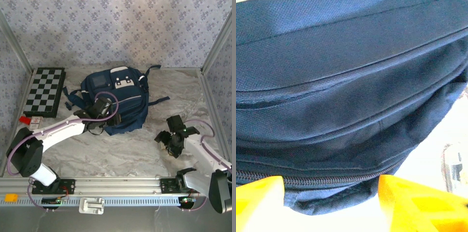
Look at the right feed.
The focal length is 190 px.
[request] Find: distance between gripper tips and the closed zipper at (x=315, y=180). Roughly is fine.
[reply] 3 centimeters
